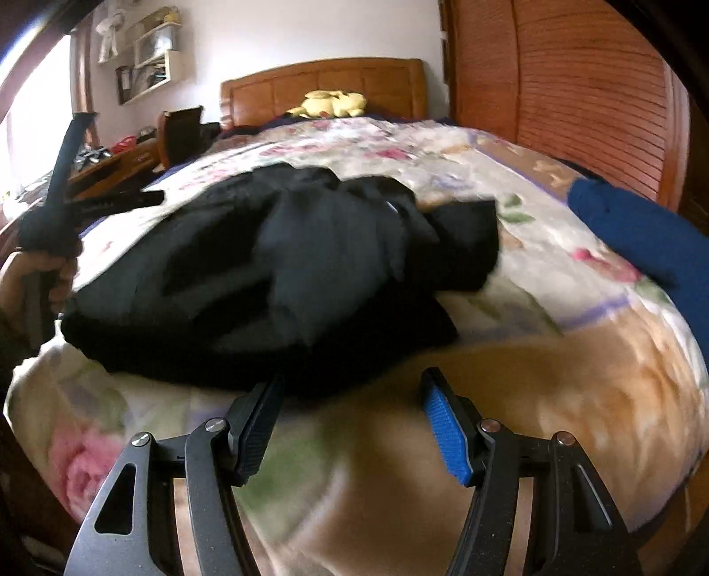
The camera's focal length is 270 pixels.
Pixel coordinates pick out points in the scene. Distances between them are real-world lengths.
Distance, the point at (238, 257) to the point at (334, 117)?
approx. 157.6 centimetres

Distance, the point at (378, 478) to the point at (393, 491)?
approx. 0.8 centimetres

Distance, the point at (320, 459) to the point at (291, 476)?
approx. 1.4 centimetres

